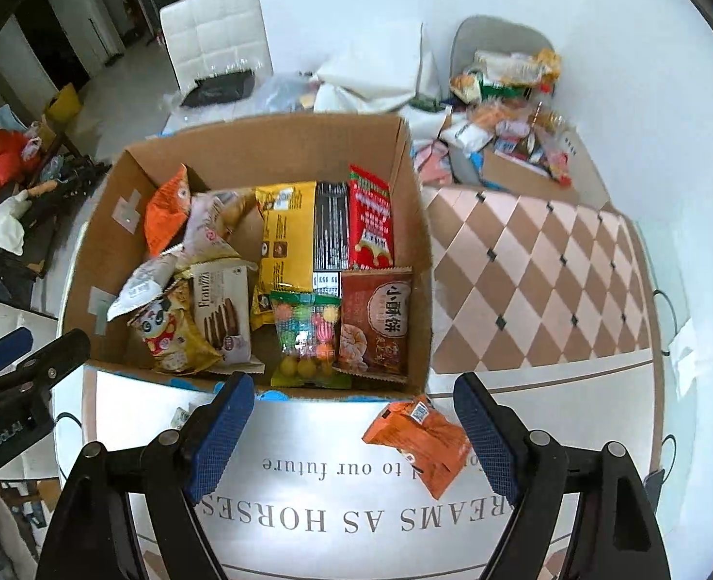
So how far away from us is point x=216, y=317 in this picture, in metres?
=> The estimated depth of point x=216, y=317 from the camera is 0.263 metres.
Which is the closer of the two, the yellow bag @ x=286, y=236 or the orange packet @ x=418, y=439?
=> Measured from the camera, the closer of the yellow bag @ x=286, y=236 and the orange packet @ x=418, y=439 is the orange packet.
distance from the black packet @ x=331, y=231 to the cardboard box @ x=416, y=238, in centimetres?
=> As the crow flies, the black packet @ x=331, y=231 to the cardboard box @ x=416, y=238 is 8.8 centimetres.
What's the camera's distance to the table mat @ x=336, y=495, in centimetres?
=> The estimated depth of the table mat @ x=336, y=495 from the camera is 24.5 centimetres.
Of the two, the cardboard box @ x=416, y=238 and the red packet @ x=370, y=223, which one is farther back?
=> Between the cardboard box @ x=416, y=238 and the red packet @ x=370, y=223, the one lying at greater depth is the red packet.
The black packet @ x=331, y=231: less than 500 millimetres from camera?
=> yep
